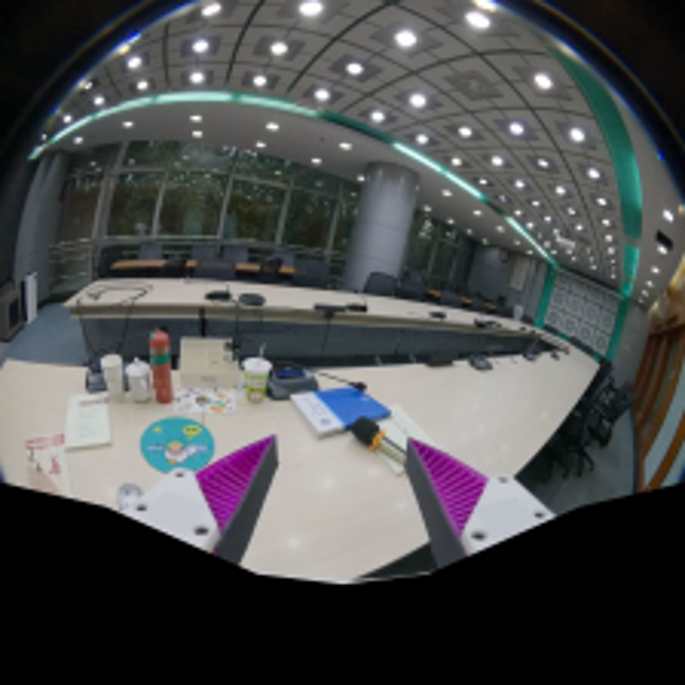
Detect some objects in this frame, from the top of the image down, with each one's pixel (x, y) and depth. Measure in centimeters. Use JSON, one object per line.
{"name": "black office chair", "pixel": [151, 249], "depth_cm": 328.0}
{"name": "black office chair", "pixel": [233, 252], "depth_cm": 435.0}
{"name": "black office chair", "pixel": [212, 267], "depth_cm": 277.4}
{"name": "black office chair", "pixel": [270, 267], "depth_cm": 326.7}
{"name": "black office chair", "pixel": [310, 273], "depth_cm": 361.0}
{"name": "black office chair", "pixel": [380, 282], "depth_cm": 411.6}
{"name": "black office chair", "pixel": [414, 285], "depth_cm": 490.7}
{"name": "black office chair", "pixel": [448, 298], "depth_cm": 454.3}
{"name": "red bottle", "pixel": [160, 347], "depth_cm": 63.7}
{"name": "green white cup", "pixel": [258, 371], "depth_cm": 78.8}
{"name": "white bottle", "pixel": [139, 371], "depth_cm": 62.2}
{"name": "black conference microphone", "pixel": [365, 429], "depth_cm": 74.8}

